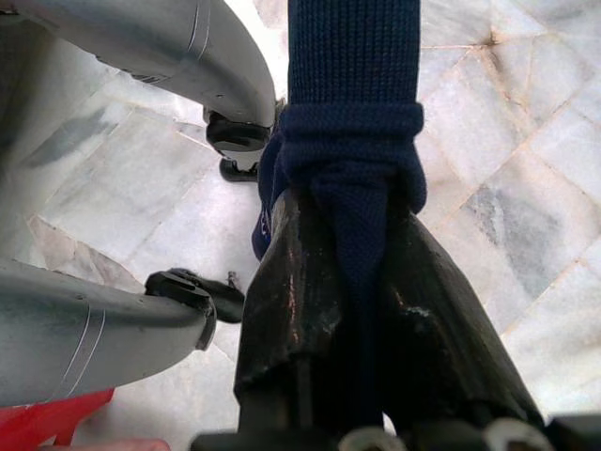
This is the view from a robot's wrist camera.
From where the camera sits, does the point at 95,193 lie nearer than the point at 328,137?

No.

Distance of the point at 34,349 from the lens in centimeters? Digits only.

24.5

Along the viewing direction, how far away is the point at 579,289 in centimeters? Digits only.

76.3

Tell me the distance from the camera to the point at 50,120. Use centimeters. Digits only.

85.9

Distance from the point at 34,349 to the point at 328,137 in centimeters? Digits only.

27.0

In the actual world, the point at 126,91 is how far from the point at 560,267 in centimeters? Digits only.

101.5

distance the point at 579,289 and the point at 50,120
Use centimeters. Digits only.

120.4

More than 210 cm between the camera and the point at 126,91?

No.

